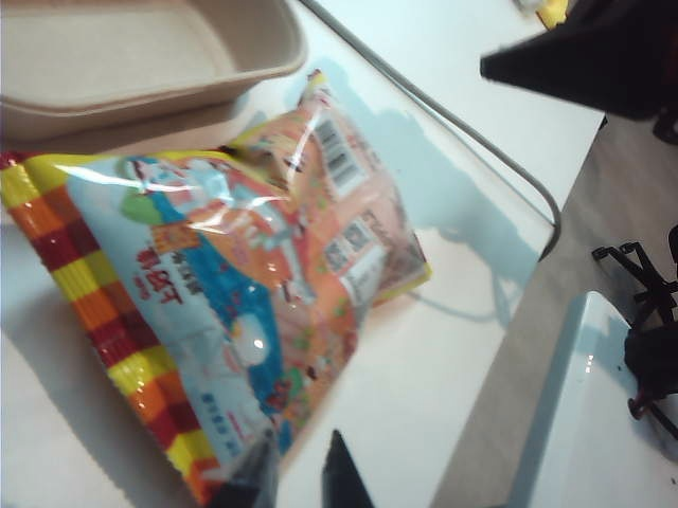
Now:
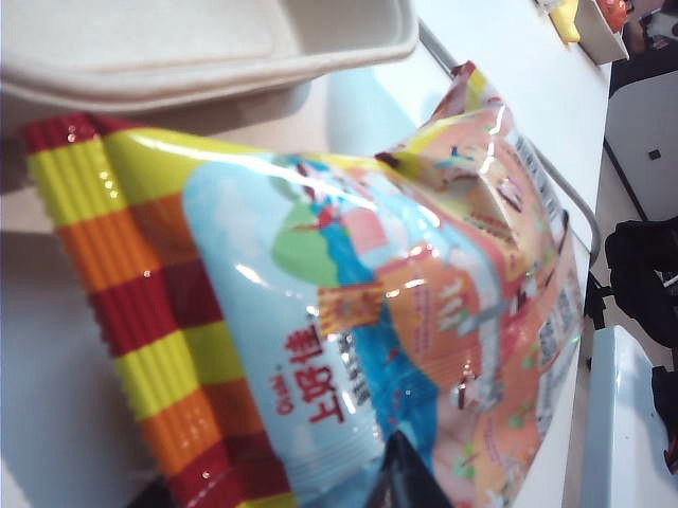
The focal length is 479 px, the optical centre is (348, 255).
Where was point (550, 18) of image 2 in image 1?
[537, 14]
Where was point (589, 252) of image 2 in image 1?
[553, 225]
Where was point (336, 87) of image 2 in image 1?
[270, 96]
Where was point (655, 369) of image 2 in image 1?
[632, 330]
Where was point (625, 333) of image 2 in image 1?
[600, 298]
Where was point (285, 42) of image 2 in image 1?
[225, 69]
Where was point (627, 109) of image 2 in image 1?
out of view
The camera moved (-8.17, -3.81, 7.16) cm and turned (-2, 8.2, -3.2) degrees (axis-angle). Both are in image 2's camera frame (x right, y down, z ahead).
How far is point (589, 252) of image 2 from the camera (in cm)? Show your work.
In image 1: (553, 225)
Lens distortion: small
Without the rotation = (553, 225) rotated by (2, -8.2, 3.2) degrees = (478, 219)
Disparity in x = 478 − 589 = -111 px
Pixels from centre = 478 − 348 = 130 px
Depth = (focal length × move right − pixels from centre × move ahead) / disparity = (479 × (-8.17) − 130 × 7.16) / (-111) = (-3913.43 − 930.8) / (-111) = -4844.23 / (-111) = 43.6 cm
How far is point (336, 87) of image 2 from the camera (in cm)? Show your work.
In image 1: (270, 96)
Lens distortion: small
Without the rotation = (270, 96) rotated by (2, -8.2, 3.2) degrees = (206, 65)
Disparity in x = 206 − 336 = -130 px
Pixels from centre = 206 − 348 = -142 px
Depth = (focal length × move right − pixels from centre × move ahead) / disparity = (479 × (-8.17) − (-142) × 7.16) / (-130) = (-3913.43 − (-1016.72)) / (-130) = -2896.71 / (-130) = 22.3 cm
